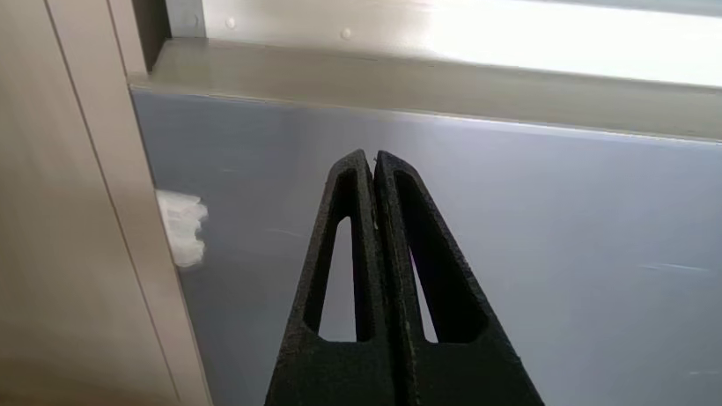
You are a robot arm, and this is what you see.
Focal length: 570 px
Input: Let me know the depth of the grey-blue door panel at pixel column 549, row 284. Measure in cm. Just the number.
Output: 48.7
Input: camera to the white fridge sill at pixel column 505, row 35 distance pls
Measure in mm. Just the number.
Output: 402
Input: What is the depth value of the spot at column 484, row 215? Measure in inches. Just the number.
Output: 17.0
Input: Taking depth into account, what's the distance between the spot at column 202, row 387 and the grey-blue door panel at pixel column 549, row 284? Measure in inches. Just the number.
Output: 22.6
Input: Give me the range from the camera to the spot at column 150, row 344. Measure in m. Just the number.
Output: 0.774
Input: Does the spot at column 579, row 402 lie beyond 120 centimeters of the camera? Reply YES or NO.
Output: NO
